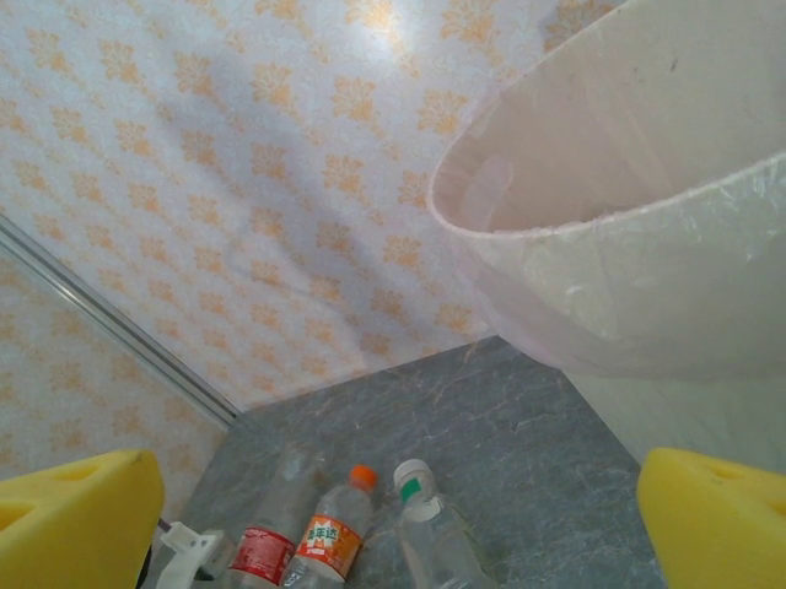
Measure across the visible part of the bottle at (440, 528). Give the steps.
Real span ~ 6.0 cm
Edges: (402, 547), (462, 518)
Apparent span = sqrt((462 - 402)**2 + (547 - 518)**2) = 67 px
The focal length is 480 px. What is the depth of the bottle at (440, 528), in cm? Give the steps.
Distance from the camera = focal length * real span / apparent span = 480 * 6.0 / 67 = 43.0 cm
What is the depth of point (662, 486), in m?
0.086
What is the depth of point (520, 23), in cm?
42.5
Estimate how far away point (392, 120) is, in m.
0.512
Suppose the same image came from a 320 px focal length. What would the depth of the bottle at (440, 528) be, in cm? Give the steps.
Distance from the camera = focal length * real span / apparent span = 320 * 6.0 / 67 = 28.7 cm
